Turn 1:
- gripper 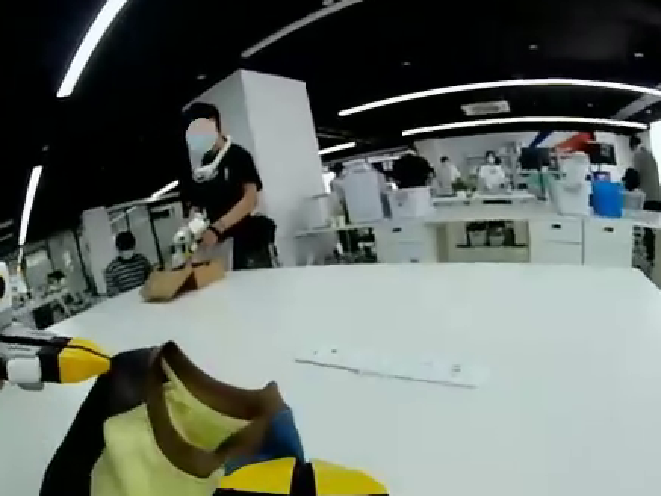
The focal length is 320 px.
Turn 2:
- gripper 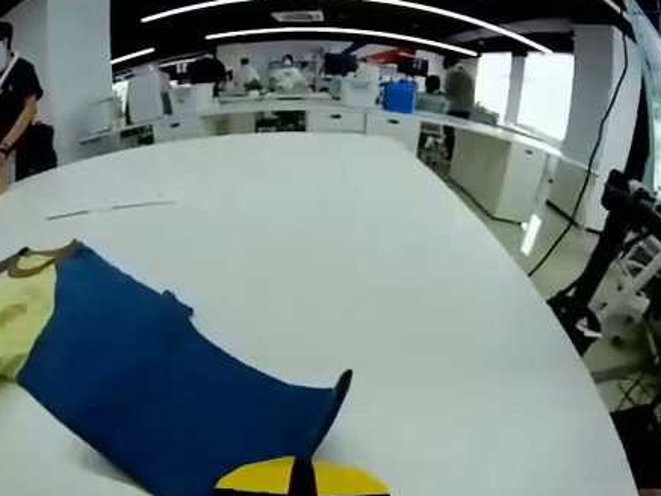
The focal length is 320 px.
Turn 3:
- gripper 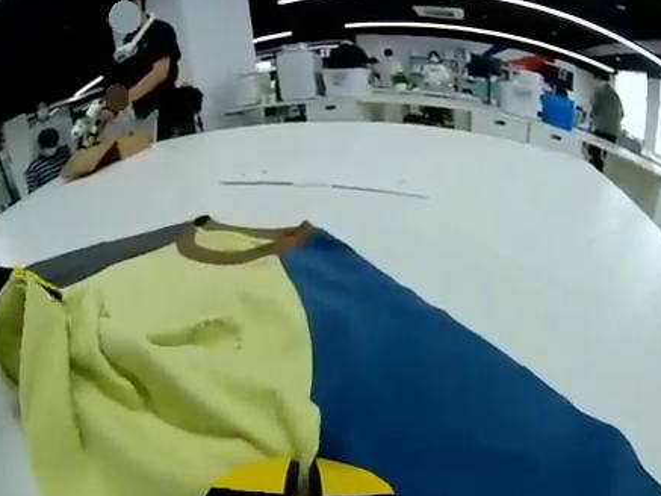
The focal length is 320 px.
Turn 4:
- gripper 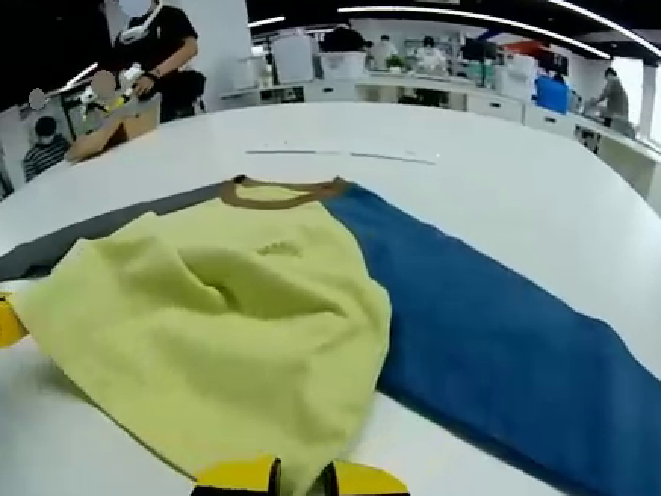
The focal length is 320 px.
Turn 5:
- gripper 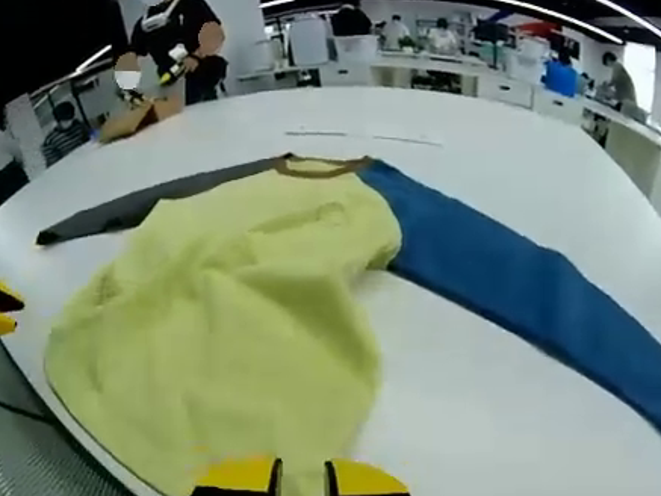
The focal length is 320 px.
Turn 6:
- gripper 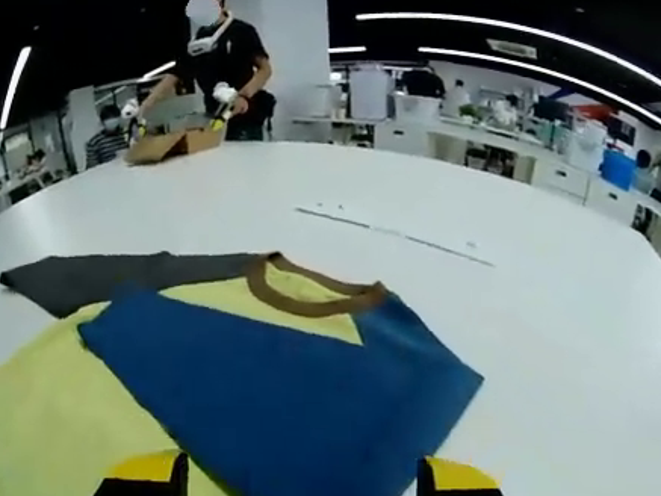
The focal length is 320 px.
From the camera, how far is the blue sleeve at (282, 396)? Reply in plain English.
The blue sleeve at (282, 396) is at a depth of 0.18 meters.
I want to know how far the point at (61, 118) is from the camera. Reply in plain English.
The distance between the lens and the point at (61, 118) is 3.89 meters.
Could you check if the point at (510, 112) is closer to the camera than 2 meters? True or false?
False
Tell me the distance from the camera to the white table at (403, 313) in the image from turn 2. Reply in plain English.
Along the camera's viewing axis, the white table at (403, 313) in the image from turn 2 is 0.25 meters out.
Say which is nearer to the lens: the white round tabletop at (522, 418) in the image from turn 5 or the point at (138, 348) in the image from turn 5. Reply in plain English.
Comparing how far the white round tabletop at (522, 418) in the image from turn 5 and the point at (138, 348) in the image from turn 5 are from the camera, the nearer is the white round tabletop at (522, 418) in the image from turn 5.
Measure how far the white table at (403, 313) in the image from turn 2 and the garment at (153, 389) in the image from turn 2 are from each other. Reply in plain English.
The segment joining the white table at (403, 313) in the image from turn 2 and the garment at (153, 389) in the image from turn 2 has a length of 0.19 meters.
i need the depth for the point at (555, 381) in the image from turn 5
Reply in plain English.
The z-distance from the camera to the point at (555, 381) in the image from turn 5 is 0.16 meters.
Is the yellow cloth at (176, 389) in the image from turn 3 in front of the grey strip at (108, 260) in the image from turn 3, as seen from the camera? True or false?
True
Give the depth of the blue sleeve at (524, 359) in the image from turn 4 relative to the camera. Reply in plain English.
The z-distance from the camera to the blue sleeve at (524, 359) in the image from turn 4 is 0.14 meters.
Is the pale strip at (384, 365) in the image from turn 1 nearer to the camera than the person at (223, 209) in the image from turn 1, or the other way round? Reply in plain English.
Between the person at (223, 209) in the image from turn 1 and the pale strip at (384, 365) in the image from turn 1, the one that comes first in depth is the pale strip.
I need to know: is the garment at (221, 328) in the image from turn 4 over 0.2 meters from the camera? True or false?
False
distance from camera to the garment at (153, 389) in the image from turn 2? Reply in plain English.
Looking through the camera, the garment at (153, 389) in the image from turn 2 is about 0.16 meters away.
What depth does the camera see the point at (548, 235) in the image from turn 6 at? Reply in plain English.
The point at (548, 235) in the image from turn 6 lies at roughly 0.46 meters from the camera.
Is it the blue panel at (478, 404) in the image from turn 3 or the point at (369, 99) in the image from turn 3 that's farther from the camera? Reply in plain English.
Of the two, the blue panel at (478, 404) in the image from turn 3 and the point at (369, 99) in the image from turn 3, the farther is the point at (369, 99) in the image from turn 3.
